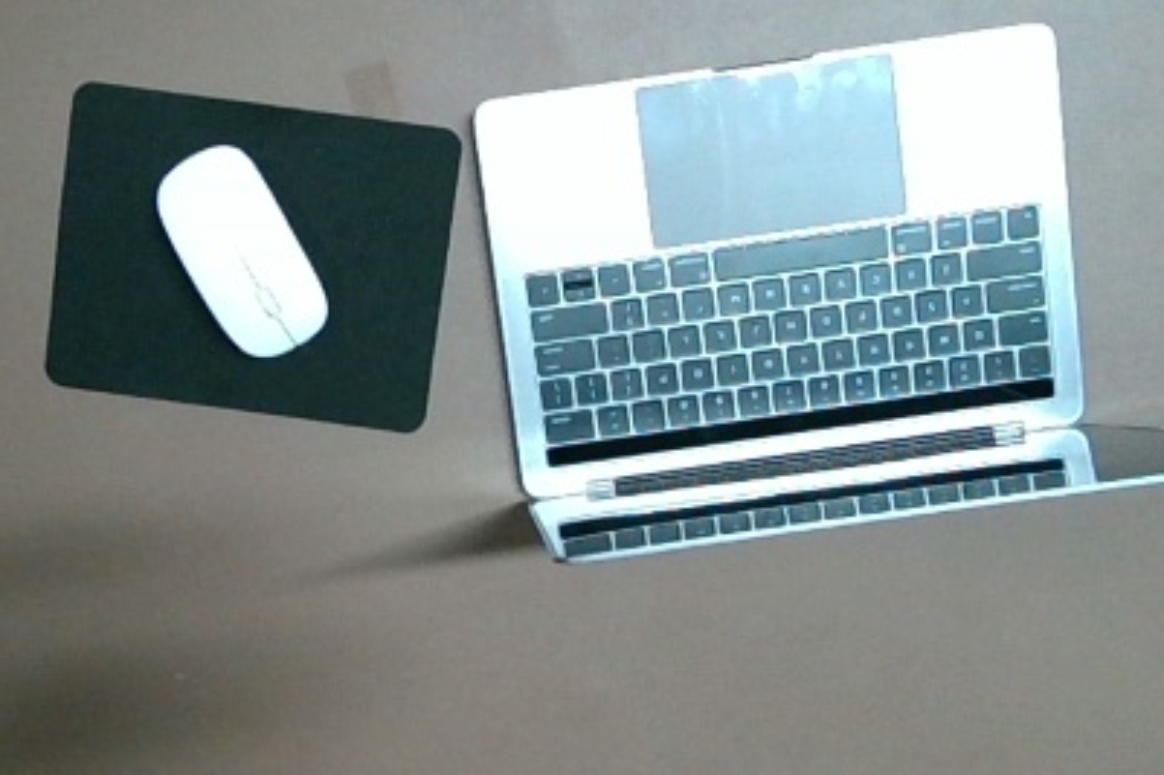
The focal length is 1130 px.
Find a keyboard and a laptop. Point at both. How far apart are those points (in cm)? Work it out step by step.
Keyboard: at (895, 320), depth: about 59.1 cm
Laptop: at (785, 280), depth: about 58.9 cm
Gap in the image plane: about 6.3 cm
Depth gap = 59.1 - 58.9 = 0.2 cm
Total distance = sqrt(gap in the image plane^2 + depth gap^2) = sqrt(6.3^2 + 0.2^2) = 6.3 cm
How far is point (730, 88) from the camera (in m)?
0.581
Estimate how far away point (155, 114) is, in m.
0.591
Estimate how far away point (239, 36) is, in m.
0.586
